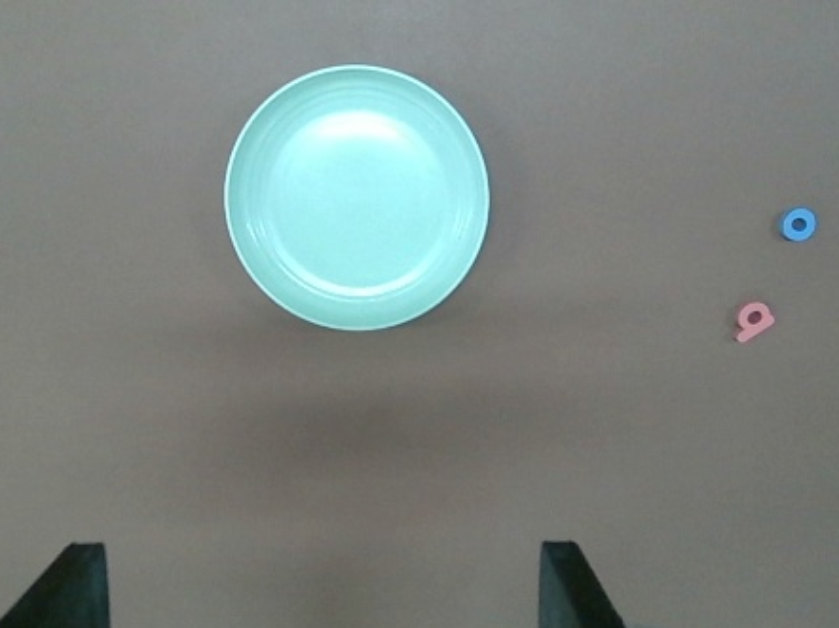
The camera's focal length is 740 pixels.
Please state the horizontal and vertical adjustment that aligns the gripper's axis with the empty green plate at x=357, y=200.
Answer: 0.2 centimeters to the left; 8.9 centimeters up
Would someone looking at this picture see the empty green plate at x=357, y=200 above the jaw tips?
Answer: yes
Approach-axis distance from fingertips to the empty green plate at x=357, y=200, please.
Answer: 41.1 centimeters
